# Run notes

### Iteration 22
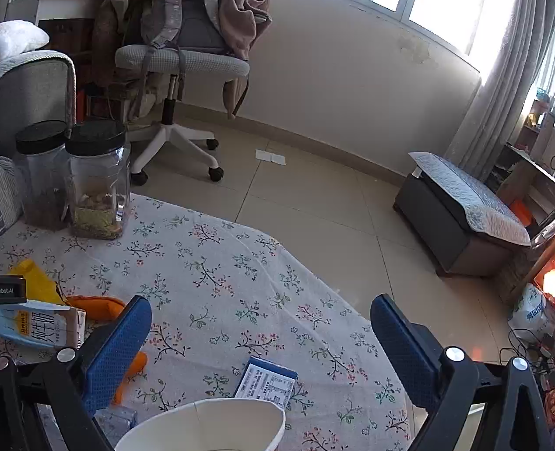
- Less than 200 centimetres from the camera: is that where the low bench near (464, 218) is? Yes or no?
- Yes.
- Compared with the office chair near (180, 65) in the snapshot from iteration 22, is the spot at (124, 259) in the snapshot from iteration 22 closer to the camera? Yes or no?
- Yes.
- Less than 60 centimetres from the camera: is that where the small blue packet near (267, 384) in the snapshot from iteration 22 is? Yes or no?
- Yes.

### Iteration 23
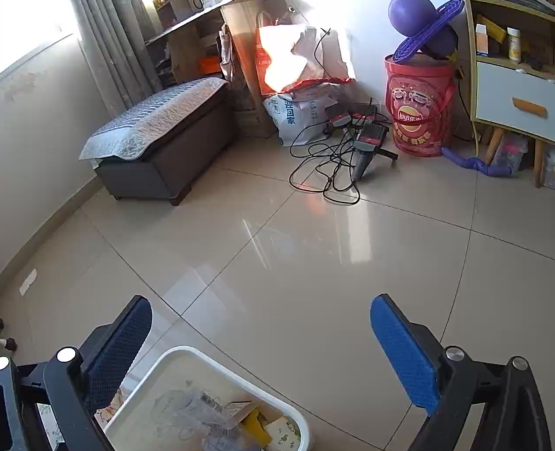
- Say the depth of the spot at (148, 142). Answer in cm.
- 85.0 centimetres.
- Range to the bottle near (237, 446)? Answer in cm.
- 31.9 centimetres.
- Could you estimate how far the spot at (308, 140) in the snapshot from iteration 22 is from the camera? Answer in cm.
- 170.8 centimetres.
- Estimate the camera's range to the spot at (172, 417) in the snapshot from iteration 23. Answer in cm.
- 32.4 centimetres.
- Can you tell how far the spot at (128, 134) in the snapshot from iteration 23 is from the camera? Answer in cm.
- 83.7 centimetres.
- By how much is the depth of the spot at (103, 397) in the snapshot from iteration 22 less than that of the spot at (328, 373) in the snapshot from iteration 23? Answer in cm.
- 43.2 centimetres.
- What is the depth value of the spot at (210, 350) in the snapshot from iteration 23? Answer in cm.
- 58.9 centimetres.
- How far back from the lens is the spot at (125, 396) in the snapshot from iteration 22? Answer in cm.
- 20.4 centimetres.
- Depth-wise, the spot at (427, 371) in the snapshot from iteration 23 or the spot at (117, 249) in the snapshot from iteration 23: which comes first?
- The spot at (427, 371) in the snapshot from iteration 23.
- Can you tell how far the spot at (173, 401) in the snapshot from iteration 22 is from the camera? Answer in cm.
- 22.2 centimetres.
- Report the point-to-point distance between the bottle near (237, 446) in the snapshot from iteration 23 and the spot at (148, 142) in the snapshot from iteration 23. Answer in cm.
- 92.5 centimetres.
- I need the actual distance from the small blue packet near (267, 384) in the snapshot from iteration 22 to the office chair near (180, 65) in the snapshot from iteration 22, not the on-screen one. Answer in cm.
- 85.0 centimetres.
